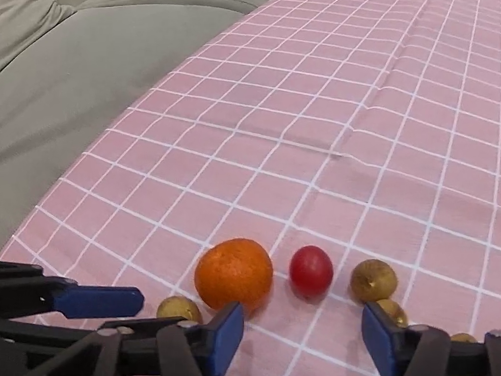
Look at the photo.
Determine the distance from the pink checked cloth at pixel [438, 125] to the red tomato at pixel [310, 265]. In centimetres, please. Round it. 20 cm
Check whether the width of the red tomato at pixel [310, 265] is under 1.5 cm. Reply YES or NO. NO
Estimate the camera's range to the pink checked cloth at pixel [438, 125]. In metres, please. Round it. 0.32 m
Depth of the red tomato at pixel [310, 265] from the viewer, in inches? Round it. 8 in
